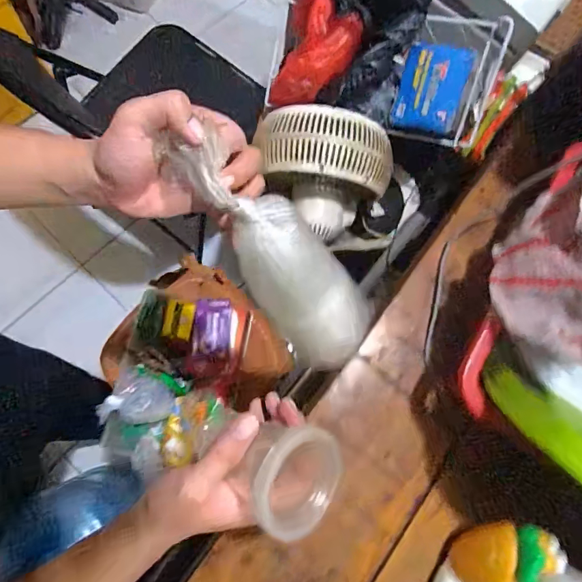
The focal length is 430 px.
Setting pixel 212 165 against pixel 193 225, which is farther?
pixel 193 225

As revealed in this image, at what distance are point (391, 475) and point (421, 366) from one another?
118 mm

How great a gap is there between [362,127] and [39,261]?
119.4cm

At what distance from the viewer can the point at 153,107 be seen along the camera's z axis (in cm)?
28.1

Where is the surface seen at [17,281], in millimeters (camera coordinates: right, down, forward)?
(-874, -29, 1378)

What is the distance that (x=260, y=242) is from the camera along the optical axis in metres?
0.309

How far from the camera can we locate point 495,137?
0.668 meters

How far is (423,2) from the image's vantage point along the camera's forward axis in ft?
1.906

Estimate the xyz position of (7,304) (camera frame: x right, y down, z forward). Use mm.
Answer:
(-900, 42, 1367)

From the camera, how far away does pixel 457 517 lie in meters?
0.442

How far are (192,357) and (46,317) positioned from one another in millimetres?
923

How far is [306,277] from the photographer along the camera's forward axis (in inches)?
13.16

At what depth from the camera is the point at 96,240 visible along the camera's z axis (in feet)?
4.627

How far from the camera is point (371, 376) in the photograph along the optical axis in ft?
1.548

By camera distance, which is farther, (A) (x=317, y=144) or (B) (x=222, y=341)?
(B) (x=222, y=341)

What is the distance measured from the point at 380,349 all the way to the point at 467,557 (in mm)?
207

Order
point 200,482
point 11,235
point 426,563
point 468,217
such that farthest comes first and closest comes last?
point 11,235
point 468,217
point 426,563
point 200,482

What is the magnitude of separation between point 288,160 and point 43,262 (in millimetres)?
1091

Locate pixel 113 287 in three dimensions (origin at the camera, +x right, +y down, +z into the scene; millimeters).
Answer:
(-582, -10, 1414)

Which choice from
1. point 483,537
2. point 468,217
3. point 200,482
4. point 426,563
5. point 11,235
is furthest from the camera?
point 11,235

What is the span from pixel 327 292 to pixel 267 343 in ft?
1.676

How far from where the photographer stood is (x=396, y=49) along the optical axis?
607 mm
